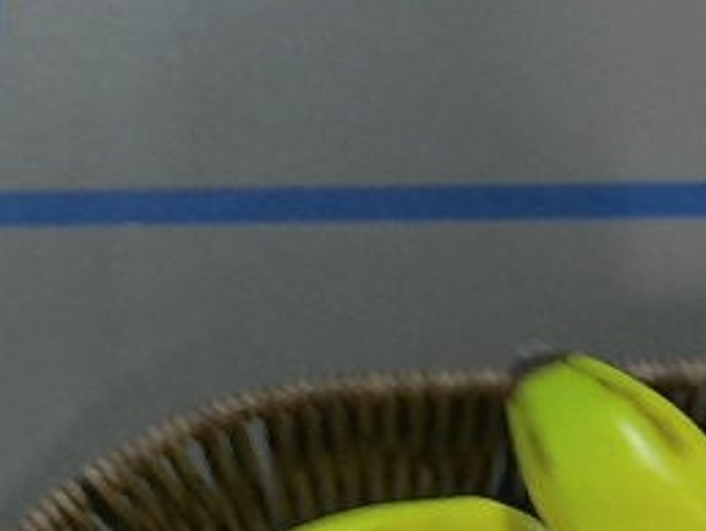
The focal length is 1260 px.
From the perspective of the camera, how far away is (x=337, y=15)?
357 millimetres

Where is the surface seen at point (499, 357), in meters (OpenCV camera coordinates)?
(0.038, 0.024, 0.343)

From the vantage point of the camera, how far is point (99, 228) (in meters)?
0.339

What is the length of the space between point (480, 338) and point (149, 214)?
95 millimetres

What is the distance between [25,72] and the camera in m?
0.345

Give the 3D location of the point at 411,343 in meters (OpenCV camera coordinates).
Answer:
(0.015, 0.021, 0.342)

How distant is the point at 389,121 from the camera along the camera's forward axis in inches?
13.88

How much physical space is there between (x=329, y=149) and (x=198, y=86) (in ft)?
0.134

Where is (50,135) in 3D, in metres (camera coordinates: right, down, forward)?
(-0.084, -0.036, 0.342)

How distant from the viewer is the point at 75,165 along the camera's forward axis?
1.120ft

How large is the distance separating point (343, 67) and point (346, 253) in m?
0.053

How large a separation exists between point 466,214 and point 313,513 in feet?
0.306

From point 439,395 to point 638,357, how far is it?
0.076 meters

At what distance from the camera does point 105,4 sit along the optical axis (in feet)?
1.150

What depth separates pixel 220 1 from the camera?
354 millimetres

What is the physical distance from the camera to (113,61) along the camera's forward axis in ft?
1.141

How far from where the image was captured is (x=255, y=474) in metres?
0.302

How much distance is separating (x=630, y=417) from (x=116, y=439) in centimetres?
14.2
